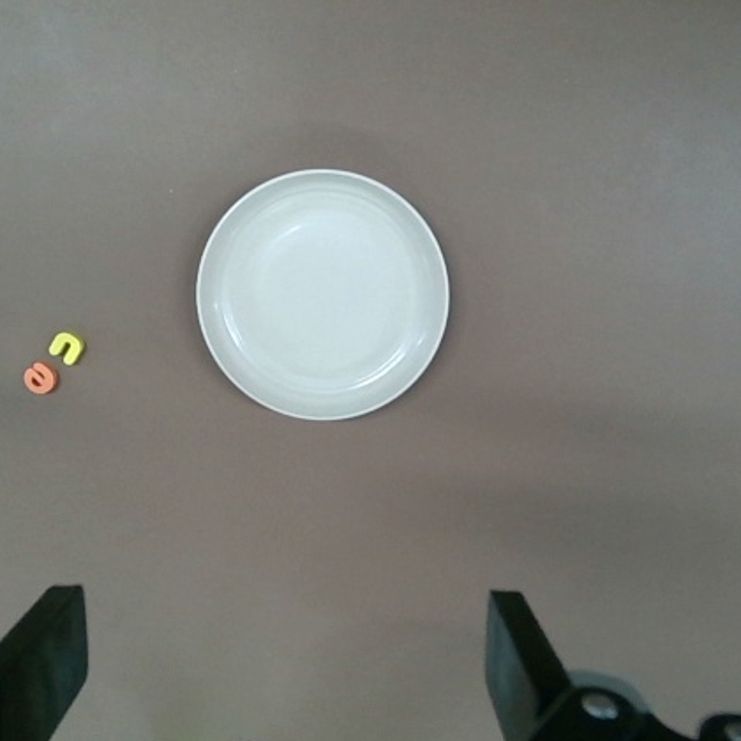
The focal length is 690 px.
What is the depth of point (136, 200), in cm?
55.0
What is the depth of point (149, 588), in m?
0.62
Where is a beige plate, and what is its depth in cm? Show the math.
Pixel: (323, 293)
Edge pixels: (196, 295), (449, 295)
Size in the image = 449 - 196 = 253 px
Actual size ≈ 19.9 cm
Distance from the camera = focal length * actual size / size in the image = 690 * 19.9 / 253 = 54.3 cm
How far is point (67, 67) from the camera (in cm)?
53.1
